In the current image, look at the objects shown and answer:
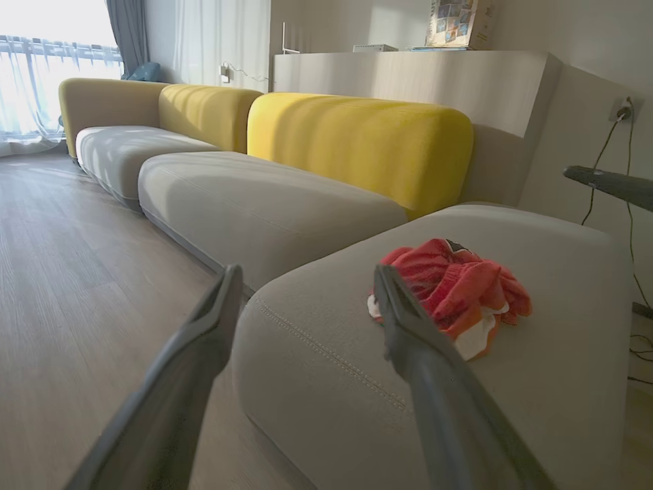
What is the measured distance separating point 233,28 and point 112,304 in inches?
81.62

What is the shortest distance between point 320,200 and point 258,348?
1.901 feet

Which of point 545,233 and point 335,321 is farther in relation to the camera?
point 545,233

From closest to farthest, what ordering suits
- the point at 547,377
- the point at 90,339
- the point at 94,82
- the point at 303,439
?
1. the point at 547,377
2. the point at 303,439
3. the point at 90,339
4. the point at 94,82

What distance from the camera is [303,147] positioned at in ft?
5.02

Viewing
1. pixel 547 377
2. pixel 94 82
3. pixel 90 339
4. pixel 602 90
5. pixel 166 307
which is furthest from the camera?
pixel 94 82

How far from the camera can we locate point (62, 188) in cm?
201.2

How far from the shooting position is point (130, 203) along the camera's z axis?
5.294ft

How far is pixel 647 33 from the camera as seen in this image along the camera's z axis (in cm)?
111.9

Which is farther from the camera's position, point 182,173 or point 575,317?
point 182,173

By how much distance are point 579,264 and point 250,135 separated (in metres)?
1.57

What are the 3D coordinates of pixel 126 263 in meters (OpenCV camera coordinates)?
(-0.775, 0.070, 1.266)

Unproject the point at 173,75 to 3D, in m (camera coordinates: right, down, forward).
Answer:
(-1.378, -1.533, 2.894)

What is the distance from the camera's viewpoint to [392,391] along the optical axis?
419 millimetres

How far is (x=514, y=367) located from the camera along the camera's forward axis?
435mm

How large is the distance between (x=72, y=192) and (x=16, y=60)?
175.4cm

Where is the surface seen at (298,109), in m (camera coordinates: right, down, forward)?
(-0.131, -0.638, 1.543)

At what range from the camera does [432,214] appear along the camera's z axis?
40.78 inches

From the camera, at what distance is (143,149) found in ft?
5.24

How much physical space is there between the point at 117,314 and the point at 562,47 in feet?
6.20

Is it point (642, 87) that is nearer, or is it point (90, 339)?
point (90, 339)

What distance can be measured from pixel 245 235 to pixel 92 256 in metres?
0.76

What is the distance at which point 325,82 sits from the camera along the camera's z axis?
70.34 inches
